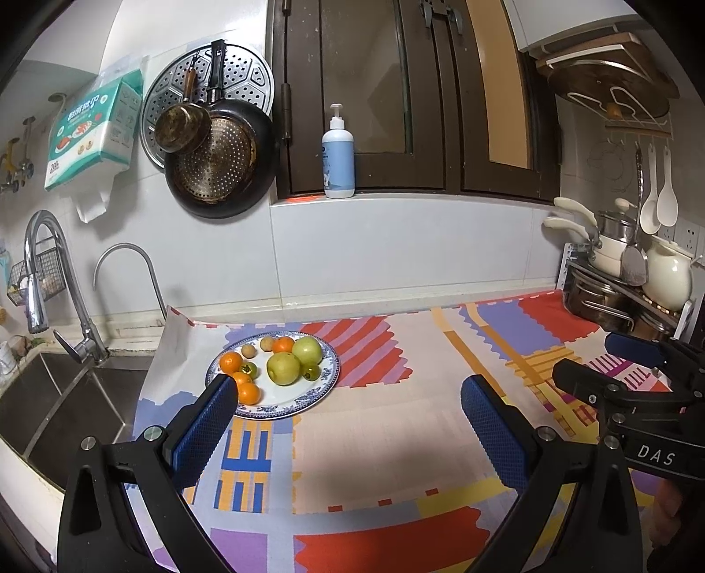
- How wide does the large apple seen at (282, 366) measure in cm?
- 4.9 cm
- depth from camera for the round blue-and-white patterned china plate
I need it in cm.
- 35.2 cm
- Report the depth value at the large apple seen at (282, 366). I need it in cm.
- 36.6 cm
